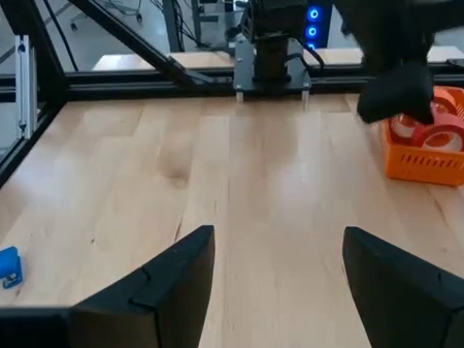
Lateral shift needed to align the end effector with the red tape roll at pixel (443, 135)?
1: right: 21 cm 2: left: 21 cm
1
depth from camera for the red tape roll at pixel (443, 135)
1: 38 cm 2: 81 cm 3: 55 cm 4: 118 cm
1
